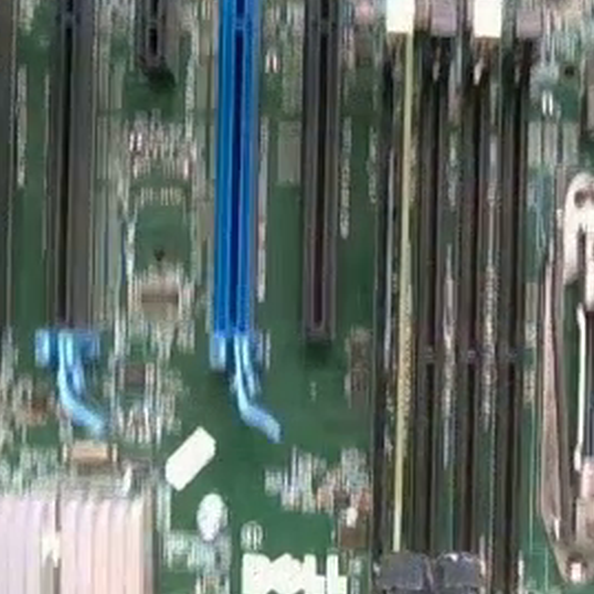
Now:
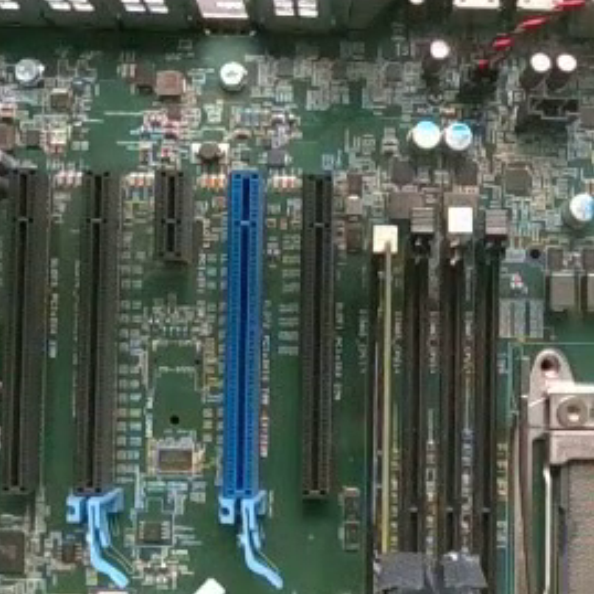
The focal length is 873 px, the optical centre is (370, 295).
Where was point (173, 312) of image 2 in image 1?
[157, 130]
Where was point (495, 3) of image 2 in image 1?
out of view
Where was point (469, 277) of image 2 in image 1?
[495, 95]
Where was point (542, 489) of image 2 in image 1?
[575, 336]
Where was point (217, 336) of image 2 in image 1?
[207, 158]
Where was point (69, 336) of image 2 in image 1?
[38, 156]
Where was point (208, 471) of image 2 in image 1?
[197, 312]
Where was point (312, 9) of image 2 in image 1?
out of view
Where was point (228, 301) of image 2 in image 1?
[220, 117]
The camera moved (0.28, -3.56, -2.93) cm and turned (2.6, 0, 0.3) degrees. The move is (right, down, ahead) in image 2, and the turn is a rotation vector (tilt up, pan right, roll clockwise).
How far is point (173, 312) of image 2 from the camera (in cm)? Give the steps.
In image 1: (157, 130)
Lens distortion: small
Corrected for the turn = (157, 130) rotated by (-2.6, 0, -0.3) degrees = (158, 172)
Disparity in y = 172 - 312 = -140 px
Pixels from centre = 172 - 295 = -123 px
Depth = (focal length · move down - pixels from centre · move ahead) / disparity = (873 · (-3.56) - (-123) · (-2.93)) / (-140) = (-3107.88 - 360.39) / (-140) = -3468.27 / (-140) = 24.8 cm
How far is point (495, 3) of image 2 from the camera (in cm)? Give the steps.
In image 1: out of view, so can't triangulate
Depth by eye ≈ 24.2 cm
